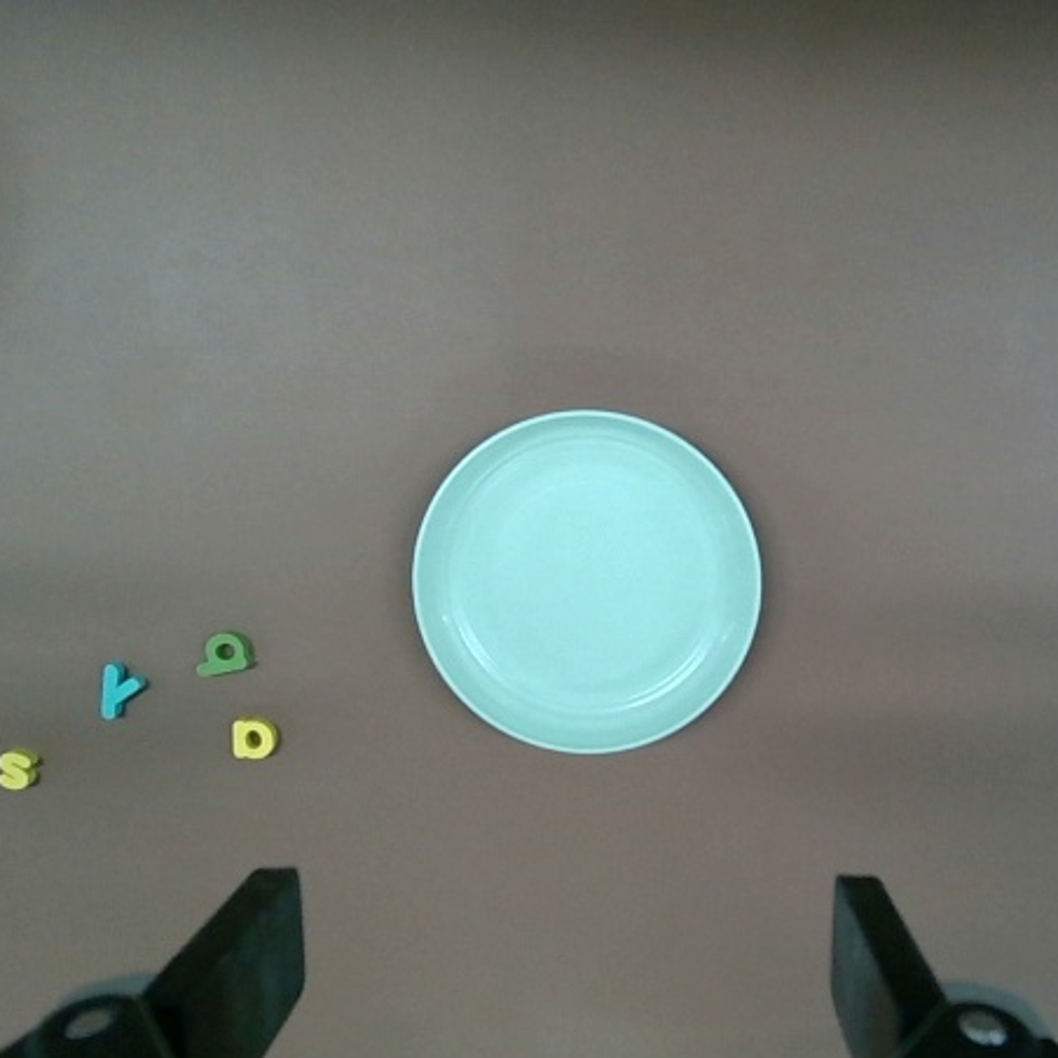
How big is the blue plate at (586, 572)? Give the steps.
True size: about 19.8 cm
Opposite edges: (413, 582), (759, 582)
Size in pixels = 759 - 413 = 346 px
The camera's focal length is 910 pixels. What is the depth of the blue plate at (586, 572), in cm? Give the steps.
Distance = focal length * true size / size in pixels = 910 * 19.8 / 346 = 52.1 cm
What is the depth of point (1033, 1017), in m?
0.580
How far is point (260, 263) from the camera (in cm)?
51.3
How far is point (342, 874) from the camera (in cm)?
57.6
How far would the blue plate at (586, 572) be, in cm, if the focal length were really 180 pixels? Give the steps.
Distance = focal length * true size / size in pixels = 180 * 19.8 / 346 = 10.3 cm
